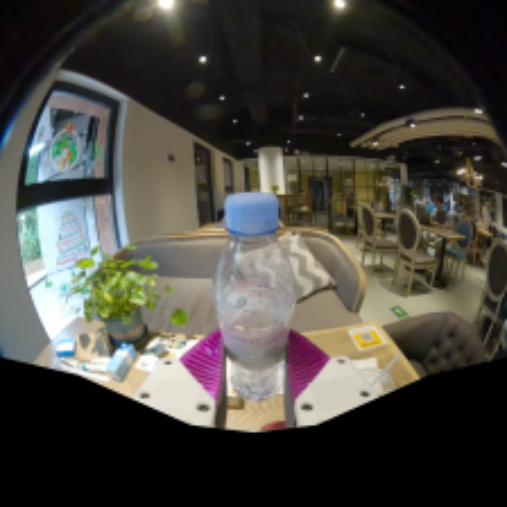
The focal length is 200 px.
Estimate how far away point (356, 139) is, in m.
4.260
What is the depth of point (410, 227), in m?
1.652
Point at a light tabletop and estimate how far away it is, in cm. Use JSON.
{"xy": [401, 370], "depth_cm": 30.2}
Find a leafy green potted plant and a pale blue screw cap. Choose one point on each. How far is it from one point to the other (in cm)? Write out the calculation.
Leafy green potted plant: pixel (109, 290), depth ≈ 38.5 cm
Pale blue screw cap: pixel (252, 213), depth ≈ 8.0 cm
Offset in the image plane ≈ 37.6 cm
Depth offset = 38.5 - 8.0 = 30.5 cm
Straight-line distance = sqrt(offset in the image plane^2 + depth offset^2) = sqrt(37.6^2 + 30.5^2) = 48.4 cm
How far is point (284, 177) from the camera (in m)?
4.936
